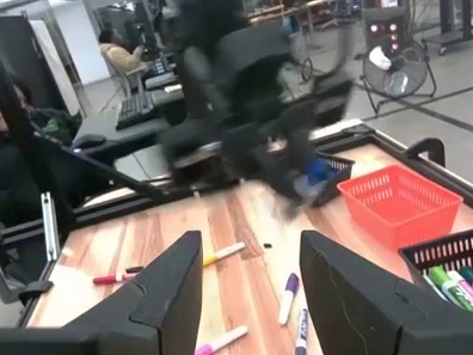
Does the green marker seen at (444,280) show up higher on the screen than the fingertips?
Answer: no
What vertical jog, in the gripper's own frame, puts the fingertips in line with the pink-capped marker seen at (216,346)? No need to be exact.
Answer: down 30 centimeters
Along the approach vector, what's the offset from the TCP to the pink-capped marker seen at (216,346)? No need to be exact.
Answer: 27 centimeters
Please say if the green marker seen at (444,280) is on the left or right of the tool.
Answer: right
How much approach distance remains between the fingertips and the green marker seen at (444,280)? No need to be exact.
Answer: 28 centimeters
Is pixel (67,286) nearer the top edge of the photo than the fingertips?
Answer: no
